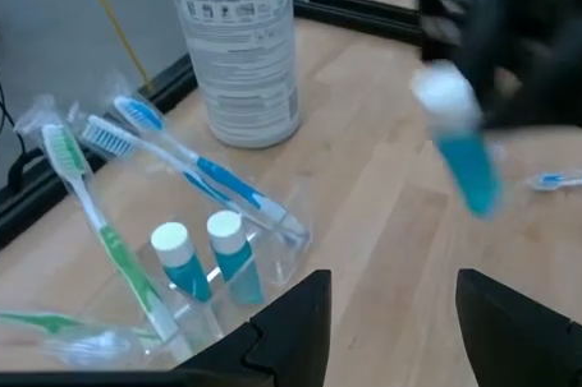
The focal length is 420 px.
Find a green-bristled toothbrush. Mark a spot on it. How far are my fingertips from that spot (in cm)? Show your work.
Where the fingertips would meet: at (392, 283), depth ≈ 11.0 cm
Green-bristled toothbrush: at (62, 148), depth ≈ 22.6 cm
Forward = object depth − fingertip depth = 22.6 − 11.0 = 11.6 cm
Right of the fingertips ≈ -17.1 cm
Down from the fingertips ≈ -5.3 cm
Straight-line distance = √(forward² + right² + down²) = √(11.6² + (-17.1)² + (-5.3)²) = 21.3 cm
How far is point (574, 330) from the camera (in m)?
0.071
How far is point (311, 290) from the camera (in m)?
0.091
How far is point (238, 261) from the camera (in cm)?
28.6
